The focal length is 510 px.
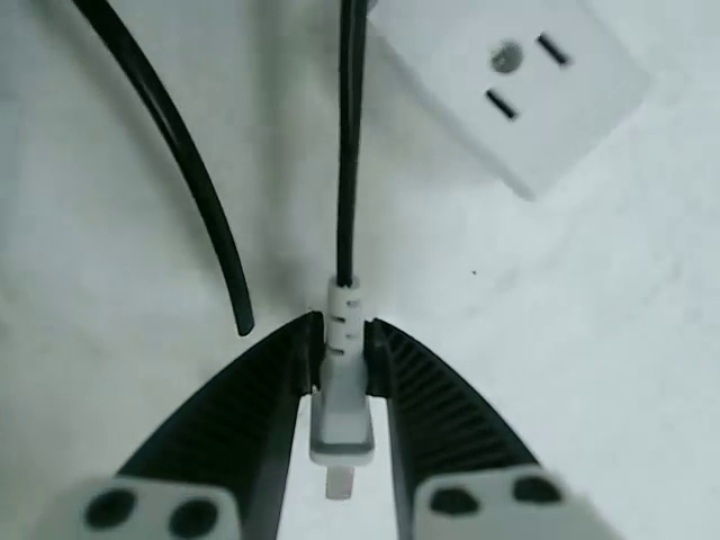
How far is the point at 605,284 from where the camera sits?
131mm

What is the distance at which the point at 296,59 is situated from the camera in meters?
0.111

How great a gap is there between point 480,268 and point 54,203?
105mm

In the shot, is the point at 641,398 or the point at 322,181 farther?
the point at 641,398

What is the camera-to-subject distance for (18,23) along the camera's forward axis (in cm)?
10.8

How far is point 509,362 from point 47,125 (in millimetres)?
128

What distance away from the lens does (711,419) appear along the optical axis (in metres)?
0.148

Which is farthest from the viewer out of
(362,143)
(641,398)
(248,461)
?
(641,398)

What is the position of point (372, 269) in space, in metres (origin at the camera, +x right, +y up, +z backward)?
(0.005, -0.002, -0.129)

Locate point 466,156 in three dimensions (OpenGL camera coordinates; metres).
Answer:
(0.026, 0.025, -0.119)

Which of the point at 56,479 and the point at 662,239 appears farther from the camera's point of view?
the point at 56,479

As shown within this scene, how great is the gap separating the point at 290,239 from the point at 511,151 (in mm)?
56

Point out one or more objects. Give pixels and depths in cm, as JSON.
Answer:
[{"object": "plug", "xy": [340, 411], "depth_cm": 12.0}, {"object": "socket", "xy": [528, 84], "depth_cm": 9.5}]

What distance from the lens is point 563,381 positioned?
0.142 meters

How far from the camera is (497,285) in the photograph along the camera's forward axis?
131 mm

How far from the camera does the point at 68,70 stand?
111mm

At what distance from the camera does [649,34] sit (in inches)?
4.35

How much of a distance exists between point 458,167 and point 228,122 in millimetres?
54
